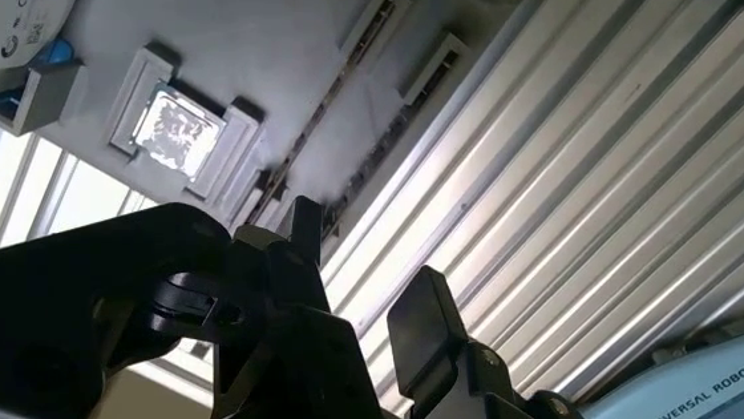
What's the square silver processor chip's width (mm)? Tell me briefly.
roughly 36 millimetres
What's the z-distance of the square silver processor chip from the camera (mm)? Tell me briefly.
The square silver processor chip sits about 259 millimetres away.
